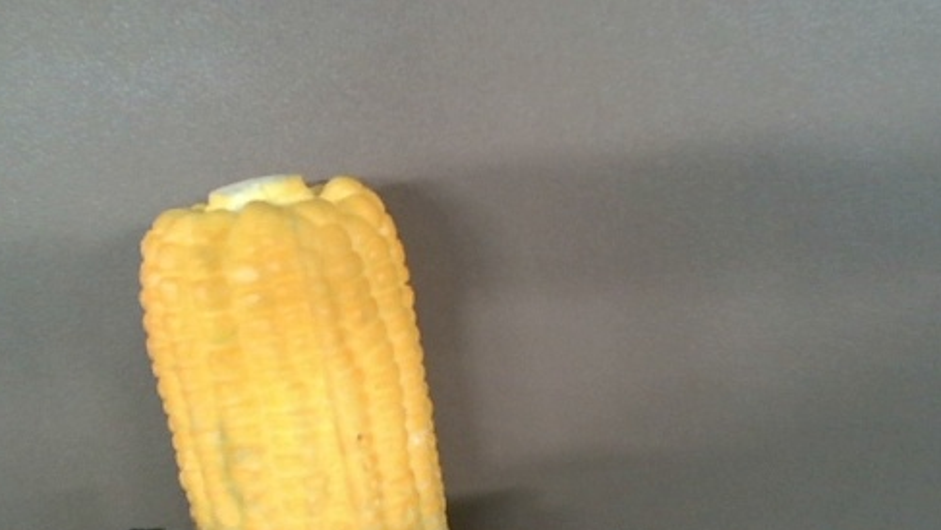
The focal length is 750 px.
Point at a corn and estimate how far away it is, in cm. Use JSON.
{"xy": [294, 414], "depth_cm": 13.1}
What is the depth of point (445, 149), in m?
0.165
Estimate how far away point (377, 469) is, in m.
0.139
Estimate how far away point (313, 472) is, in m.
0.133
